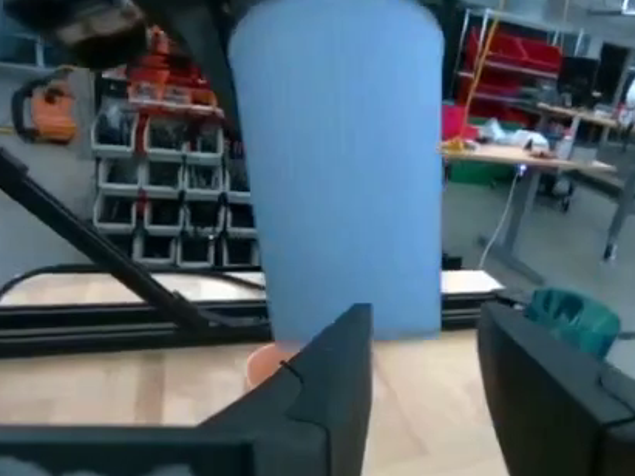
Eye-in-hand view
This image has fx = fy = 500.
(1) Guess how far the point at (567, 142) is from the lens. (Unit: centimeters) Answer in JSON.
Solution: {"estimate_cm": 267.1}
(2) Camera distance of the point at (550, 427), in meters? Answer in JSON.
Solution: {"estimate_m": 0.067}
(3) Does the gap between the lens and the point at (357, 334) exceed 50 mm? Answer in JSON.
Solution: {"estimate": true}
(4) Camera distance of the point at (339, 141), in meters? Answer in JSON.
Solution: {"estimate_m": 0.151}
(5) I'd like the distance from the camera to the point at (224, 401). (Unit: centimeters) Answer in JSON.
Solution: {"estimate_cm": 52.2}
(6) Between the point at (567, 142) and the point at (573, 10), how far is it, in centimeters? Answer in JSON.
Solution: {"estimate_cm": 269.2}
